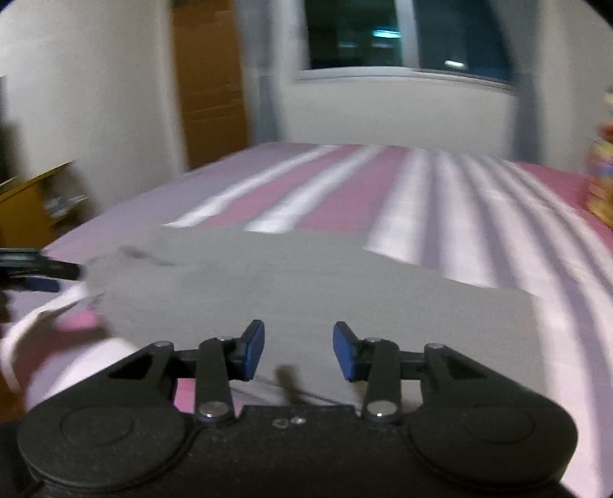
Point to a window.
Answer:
(402,34)

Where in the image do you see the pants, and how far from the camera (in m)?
(306, 276), 0.290 m

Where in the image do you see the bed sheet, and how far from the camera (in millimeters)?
(440, 199), 503 millimeters

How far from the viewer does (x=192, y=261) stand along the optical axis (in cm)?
33.4

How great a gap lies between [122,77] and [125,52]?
0.864 ft

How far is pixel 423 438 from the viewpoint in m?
0.043

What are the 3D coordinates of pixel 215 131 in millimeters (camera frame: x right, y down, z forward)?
(-681, -1098, 2140)

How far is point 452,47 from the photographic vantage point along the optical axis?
1282 mm

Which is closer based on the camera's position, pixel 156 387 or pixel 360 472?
pixel 360 472

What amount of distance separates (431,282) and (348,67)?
199.7cm

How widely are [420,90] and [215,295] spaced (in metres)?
1.984

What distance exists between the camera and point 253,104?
5.990 ft

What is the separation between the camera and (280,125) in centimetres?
196.0

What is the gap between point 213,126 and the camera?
2.115 m

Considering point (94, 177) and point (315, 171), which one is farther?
point (94, 177)

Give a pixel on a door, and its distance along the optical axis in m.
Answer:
(207,95), 1.996 m

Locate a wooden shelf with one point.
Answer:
[27, 207]

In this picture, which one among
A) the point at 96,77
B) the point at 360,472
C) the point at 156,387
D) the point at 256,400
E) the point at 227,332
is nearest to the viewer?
the point at 360,472

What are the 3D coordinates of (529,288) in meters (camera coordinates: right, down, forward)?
(0.273, 0.032, 0.236)

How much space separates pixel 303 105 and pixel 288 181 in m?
1.528

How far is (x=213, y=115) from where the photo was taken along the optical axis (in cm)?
207.0

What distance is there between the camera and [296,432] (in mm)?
49
